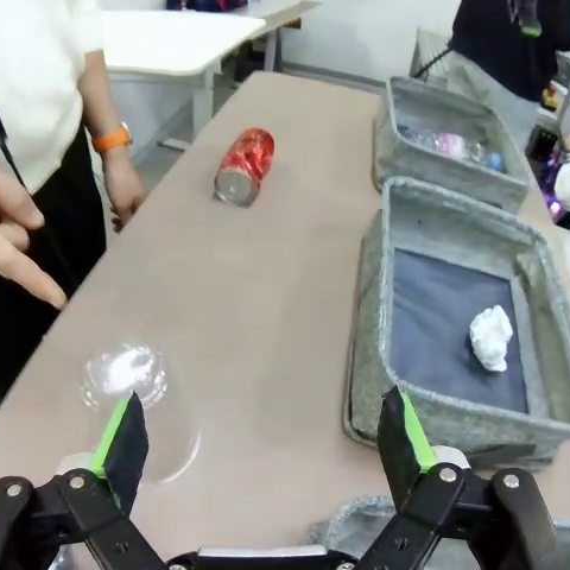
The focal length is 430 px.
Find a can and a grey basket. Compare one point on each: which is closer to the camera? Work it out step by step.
Can: at (246, 165), depth ≈ 50.7 cm
Grey basket: at (419, 106), depth ≈ 70.3 cm
Compare the depths: 50.7 < 70.3
Closer: can
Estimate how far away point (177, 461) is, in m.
0.317
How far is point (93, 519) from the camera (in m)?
0.082
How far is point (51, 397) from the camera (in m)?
0.344
